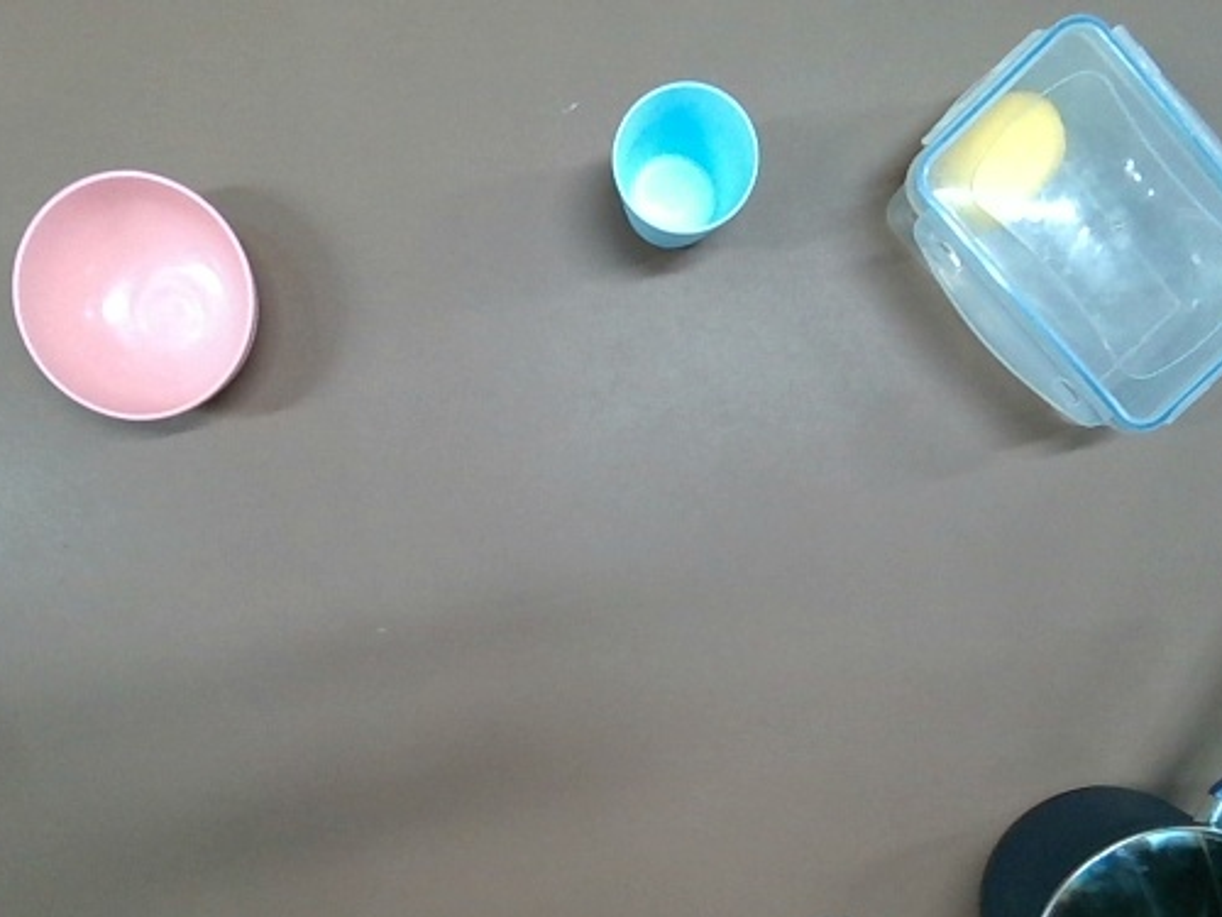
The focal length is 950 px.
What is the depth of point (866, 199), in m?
0.572
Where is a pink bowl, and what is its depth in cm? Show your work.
Location: (133, 287)
Edges: (51, 379), (217, 213)
Span in pixels = sqrt((217 - 51)^2 + (379 - 213)^2) = 235 px
True span ≈ 13.5 cm
Depth = focal length * true span / span in pixels = 950 * 13.5 / 235 = 54.6 cm
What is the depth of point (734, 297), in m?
0.579
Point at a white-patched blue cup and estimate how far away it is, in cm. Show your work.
Location: (685, 147)
Edges: (650, 91), (717, 225)
Span in pixels = sqrt((717 - 650)^2 + (225 - 91)^2) = 150 px
True span ≈ 8.3 cm
Depth = focal length * true span / span in pixels = 950 * 8.3 / 150 = 52.6 cm
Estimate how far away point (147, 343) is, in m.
0.568
